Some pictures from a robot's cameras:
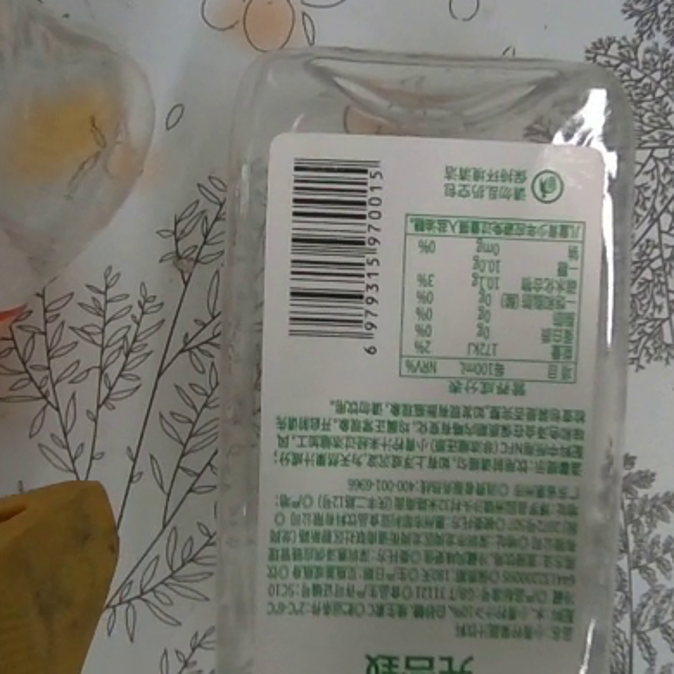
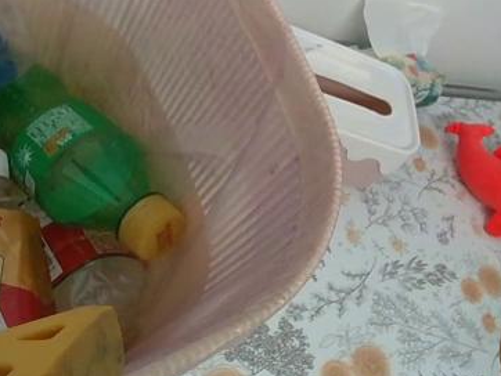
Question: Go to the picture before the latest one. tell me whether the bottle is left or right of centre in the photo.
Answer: left

